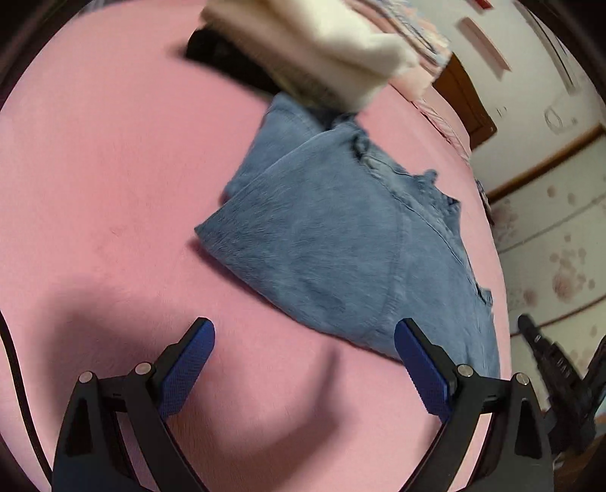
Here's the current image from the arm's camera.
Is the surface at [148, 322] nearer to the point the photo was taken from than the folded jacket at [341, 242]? Yep
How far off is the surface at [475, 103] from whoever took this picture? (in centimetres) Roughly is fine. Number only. 107
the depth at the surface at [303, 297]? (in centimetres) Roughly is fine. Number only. 15
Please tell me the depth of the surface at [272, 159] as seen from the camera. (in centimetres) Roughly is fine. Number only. 18
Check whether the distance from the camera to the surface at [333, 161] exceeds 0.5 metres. Nope
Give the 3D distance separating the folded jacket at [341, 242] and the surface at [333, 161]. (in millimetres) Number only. 86
